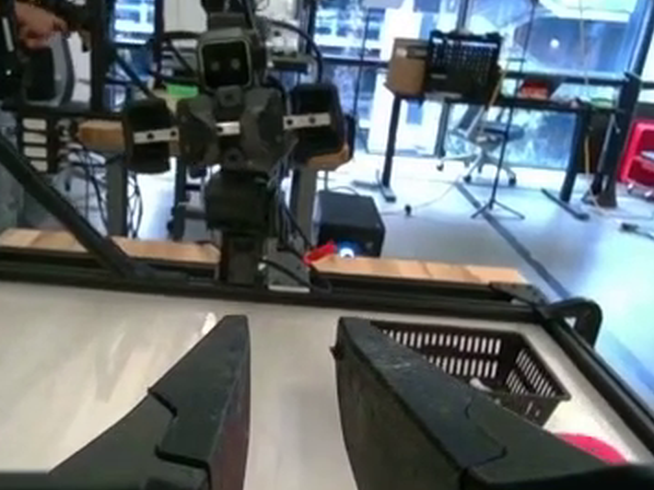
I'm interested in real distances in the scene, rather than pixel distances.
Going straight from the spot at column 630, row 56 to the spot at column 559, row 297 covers 235 centimetres.
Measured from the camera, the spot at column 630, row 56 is 445 centimetres away.
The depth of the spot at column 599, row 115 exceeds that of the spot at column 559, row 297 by 158 centimetres.
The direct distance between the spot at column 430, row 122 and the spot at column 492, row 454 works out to 465 centimetres.
